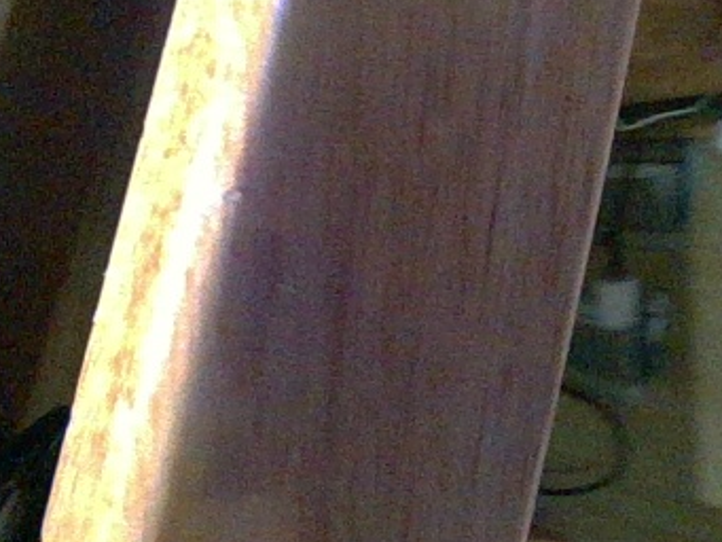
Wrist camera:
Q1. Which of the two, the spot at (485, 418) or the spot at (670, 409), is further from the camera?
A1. spot at (670, 409)

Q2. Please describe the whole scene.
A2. A large piece of wood runs from top to bottom through the middle of the view, with its left side brightly lit and the rest in shade. On the right, the blurry background has a small whitish object and a dark curved cable-like line. The far left is mostly dark.

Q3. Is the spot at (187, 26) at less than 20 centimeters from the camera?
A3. Yes

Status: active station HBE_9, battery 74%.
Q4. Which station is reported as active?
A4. The active station is HBE_9.

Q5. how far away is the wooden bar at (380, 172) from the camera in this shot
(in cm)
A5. 7.1

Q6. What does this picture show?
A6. It shows a close view of a slanted wooden piece, bright along its left side, with a dim and blurry background.

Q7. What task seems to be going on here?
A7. No clear task can be made out, since a wooden surface fills most of the view.

